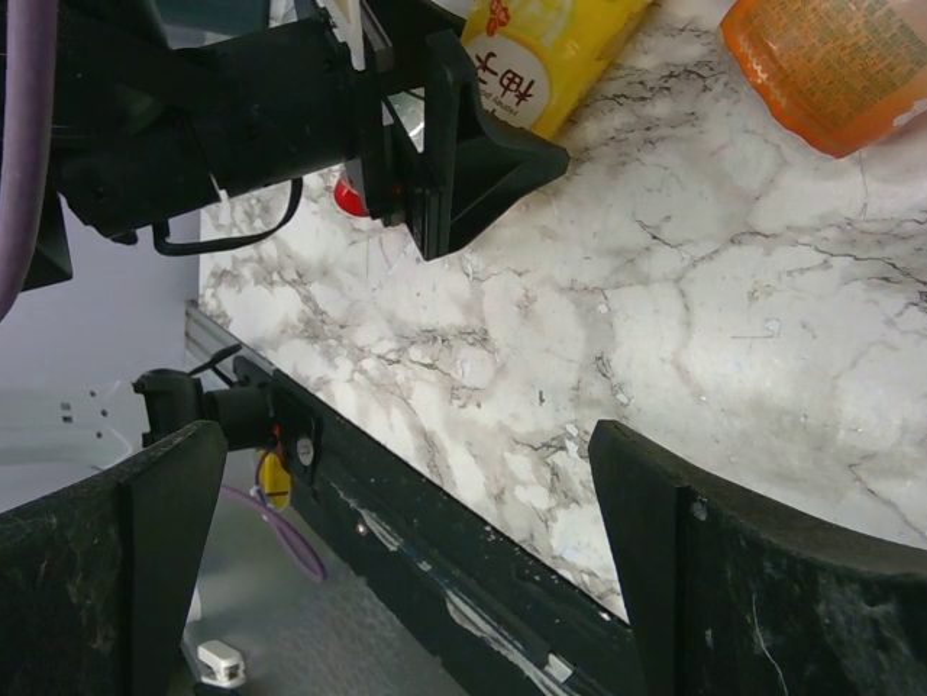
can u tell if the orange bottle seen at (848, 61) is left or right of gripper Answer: right
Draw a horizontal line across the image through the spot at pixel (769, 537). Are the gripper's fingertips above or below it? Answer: Above.
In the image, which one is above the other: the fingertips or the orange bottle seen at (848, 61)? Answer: The orange bottle seen at (848, 61).
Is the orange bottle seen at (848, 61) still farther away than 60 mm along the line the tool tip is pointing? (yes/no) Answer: Yes.
